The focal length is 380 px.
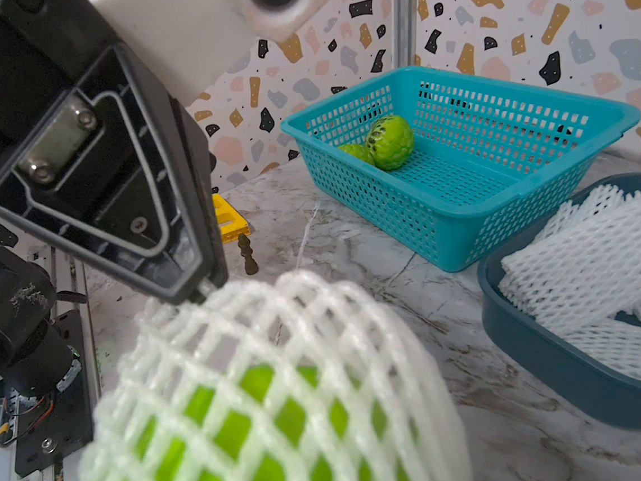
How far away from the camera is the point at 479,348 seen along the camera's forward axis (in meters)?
0.368

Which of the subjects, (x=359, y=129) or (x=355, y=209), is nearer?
(x=355, y=209)

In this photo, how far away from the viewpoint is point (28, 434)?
0.329 meters

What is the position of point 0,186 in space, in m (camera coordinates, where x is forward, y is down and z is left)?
(0.112, -0.017, 0.105)

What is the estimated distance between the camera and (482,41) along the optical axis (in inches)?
28.01

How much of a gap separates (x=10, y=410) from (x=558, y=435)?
20.13 inches

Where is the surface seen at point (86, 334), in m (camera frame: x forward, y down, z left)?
(0.436, 0.110, 0.296)

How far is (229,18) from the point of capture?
14.3 centimetres

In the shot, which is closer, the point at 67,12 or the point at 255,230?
the point at 67,12

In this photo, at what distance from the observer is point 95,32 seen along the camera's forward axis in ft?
0.374

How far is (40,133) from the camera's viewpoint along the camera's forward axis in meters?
0.113

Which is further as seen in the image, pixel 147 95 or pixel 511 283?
pixel 511 283

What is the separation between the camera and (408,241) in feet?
1.545

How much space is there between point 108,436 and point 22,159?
0.317 feet

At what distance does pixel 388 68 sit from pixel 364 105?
249 mm

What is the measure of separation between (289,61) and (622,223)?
22.96 inches

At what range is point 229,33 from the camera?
0.477 feet

